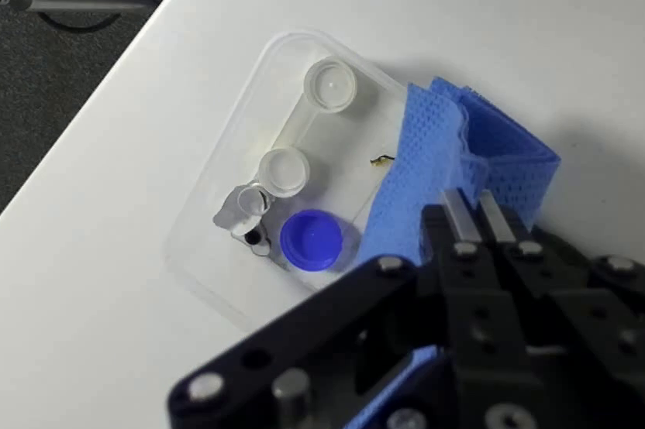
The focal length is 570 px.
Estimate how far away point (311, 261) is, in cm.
36.0
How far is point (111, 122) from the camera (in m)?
0.371
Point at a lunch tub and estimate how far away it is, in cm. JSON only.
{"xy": [350, 149], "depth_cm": 34.2}
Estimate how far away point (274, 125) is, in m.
0.349
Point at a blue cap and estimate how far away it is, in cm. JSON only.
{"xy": [312, 241], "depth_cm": 35.8}
